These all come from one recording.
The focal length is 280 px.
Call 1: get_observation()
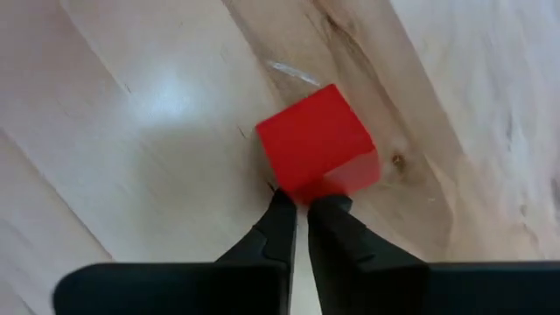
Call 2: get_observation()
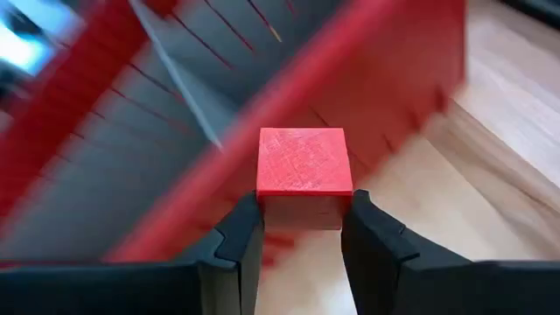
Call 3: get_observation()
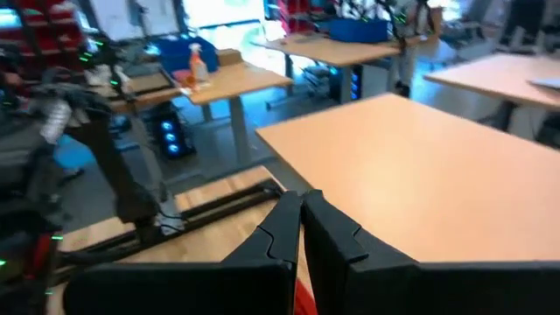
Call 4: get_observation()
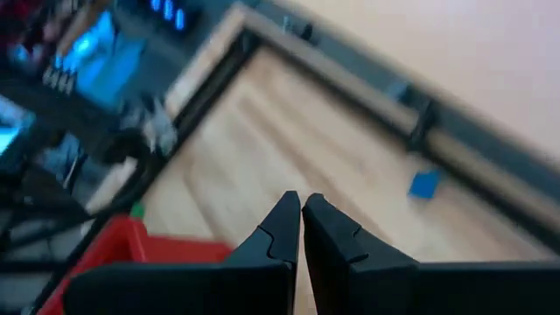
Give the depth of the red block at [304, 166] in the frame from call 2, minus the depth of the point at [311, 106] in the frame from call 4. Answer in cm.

-40.3 cm

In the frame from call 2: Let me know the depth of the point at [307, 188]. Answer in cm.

9.1 cm

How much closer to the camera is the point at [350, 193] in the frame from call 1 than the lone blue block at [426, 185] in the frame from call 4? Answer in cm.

24.3 cm

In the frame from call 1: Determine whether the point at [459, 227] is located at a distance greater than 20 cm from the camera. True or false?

false

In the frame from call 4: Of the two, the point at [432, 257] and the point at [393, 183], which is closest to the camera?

the point at [432, 257]

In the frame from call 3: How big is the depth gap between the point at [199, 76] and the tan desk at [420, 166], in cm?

139.5 cm

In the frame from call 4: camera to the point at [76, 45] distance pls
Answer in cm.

177.2 cm

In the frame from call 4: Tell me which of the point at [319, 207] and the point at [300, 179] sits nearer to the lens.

the point at [319, 207]

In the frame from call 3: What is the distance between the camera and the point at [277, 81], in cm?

214.4 cm

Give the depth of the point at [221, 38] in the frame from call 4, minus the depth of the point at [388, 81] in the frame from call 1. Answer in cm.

61.3 cm

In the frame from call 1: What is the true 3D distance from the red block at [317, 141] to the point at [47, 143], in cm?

9.7 cm

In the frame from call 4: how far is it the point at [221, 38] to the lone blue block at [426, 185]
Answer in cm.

58.8 cm

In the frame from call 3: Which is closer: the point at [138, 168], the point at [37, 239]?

the point at [37, 239]

